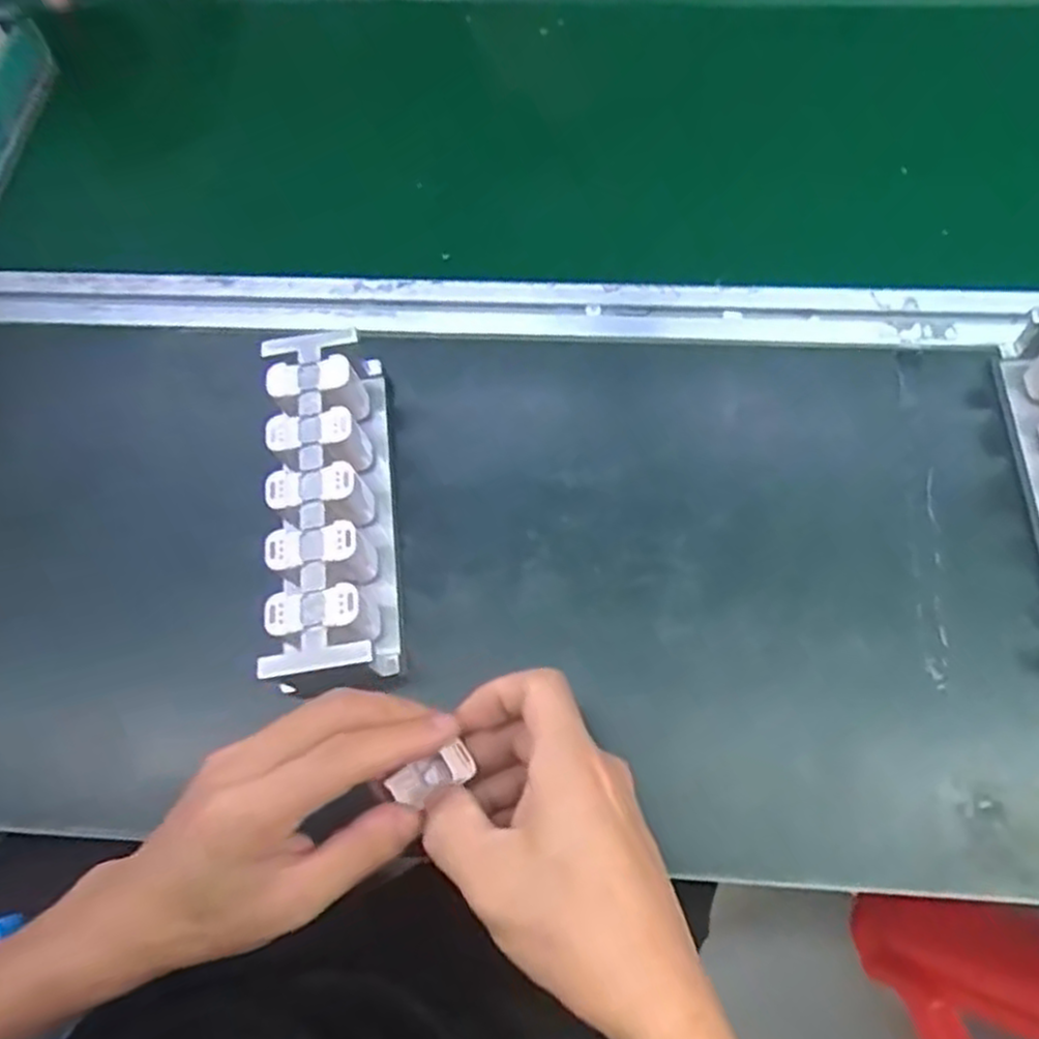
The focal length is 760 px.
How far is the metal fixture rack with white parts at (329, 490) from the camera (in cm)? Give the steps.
Opposite edges: (329, 330), (329, 677)
True size ≈ 18.2 cm
Apparent size = 677 − 330 = 347 px
Distance = focal length × true size / apparent size = 760 × 18.2 / 347 = 39.9 cm
